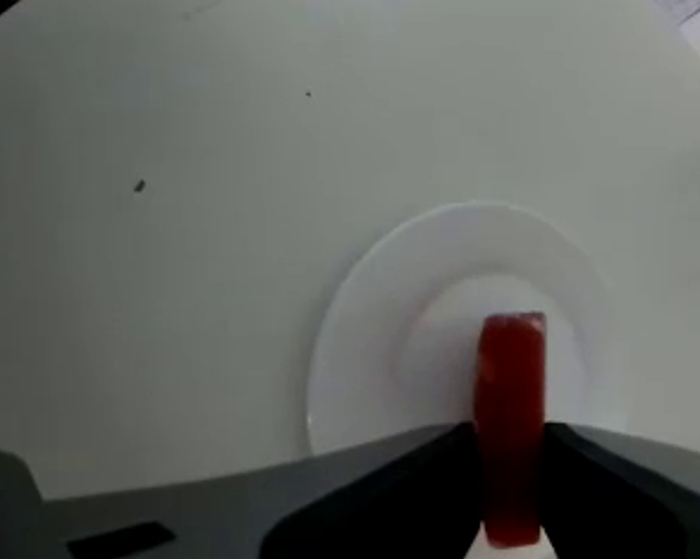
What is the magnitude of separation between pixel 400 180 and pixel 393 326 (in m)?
0.057

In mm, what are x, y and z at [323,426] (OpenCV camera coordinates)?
(-10, 45, 115)

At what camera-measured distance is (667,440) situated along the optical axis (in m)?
0.160

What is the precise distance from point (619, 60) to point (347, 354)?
1.010ft

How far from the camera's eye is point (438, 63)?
15.5 centimetres

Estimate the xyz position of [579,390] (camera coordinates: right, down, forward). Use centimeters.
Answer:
(10.4, 5.7, 14.6)

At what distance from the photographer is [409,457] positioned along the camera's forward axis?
82 millimetres

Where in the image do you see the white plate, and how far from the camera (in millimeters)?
(369, 318), 122 millimeters

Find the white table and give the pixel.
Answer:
(158, 82)

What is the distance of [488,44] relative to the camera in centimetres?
16.6

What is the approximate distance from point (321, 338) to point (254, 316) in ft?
0.076

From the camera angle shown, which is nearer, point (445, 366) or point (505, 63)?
point (445, 366)

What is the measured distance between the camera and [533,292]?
0.144 meters

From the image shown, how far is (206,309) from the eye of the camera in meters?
0.120

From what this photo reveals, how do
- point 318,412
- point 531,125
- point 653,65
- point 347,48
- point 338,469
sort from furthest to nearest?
point 653,65, point 531,125, point 347,48, point 318,412, point 338,469

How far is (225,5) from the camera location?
0.133 meters

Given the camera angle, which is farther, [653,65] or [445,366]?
[653,65]

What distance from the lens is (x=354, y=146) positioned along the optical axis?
13.9 centimetres

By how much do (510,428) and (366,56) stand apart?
15.4 cm
